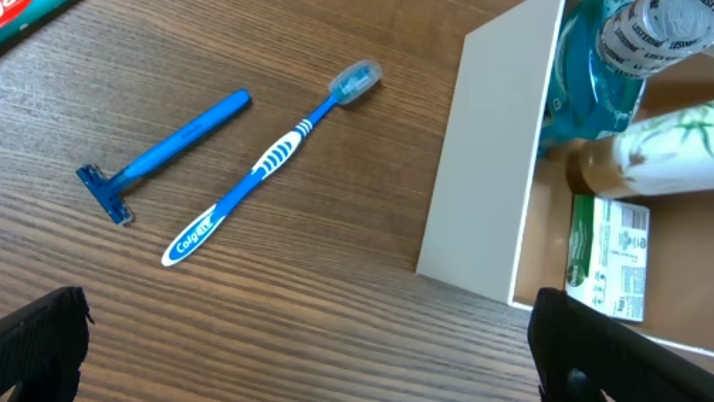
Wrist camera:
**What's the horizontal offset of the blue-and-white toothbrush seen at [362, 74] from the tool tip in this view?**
3 centimetres to the right

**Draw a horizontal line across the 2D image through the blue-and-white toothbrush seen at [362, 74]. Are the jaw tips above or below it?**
below

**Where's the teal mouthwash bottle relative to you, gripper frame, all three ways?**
15 centimetres to the right, 3 centimetres up, 14 centimetres forward

